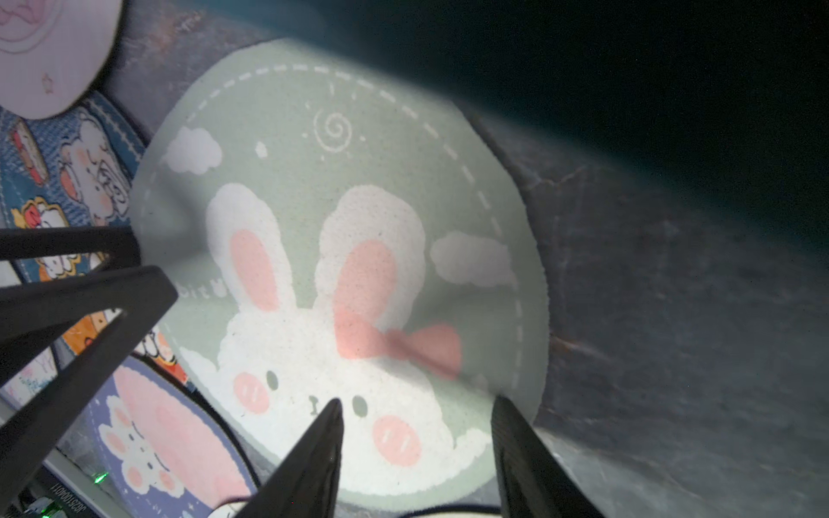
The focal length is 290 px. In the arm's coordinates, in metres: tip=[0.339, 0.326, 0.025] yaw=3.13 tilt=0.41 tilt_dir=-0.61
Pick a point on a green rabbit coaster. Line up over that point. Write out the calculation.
Green rabbit coaster: at (336, 202)
Spot straight below the gripper: (425, 399)
Error right in the picture ~ -0.033 m
Error up in the picture ~ 0.064 m
Picture right, in the arm's axes = (cos(yaw), sin(yaw)) = (cos(3.13), sin(3.13)) = (-1.000, 0.012)
Picture up, in the arm's axes = (-sin(yaw), cos(yaw)) = (-0.012, -1.000)
Move = error right * picture right + error up * picture up = -0.033 * (-1.000, 0.012) + 0.064 * (-0.012, -1.000) = (0.032, -0.064) m
Target = tip + move = (0.339, 0.326) + (0.032, -0.064) = (0.371, 0.262) m
Distance to move = sqrt(0.032**2 + (-0.064)**2) = 0.072 m
Lined up to begin with (within 0.02 m)? 0.072 >= 0.02, so no
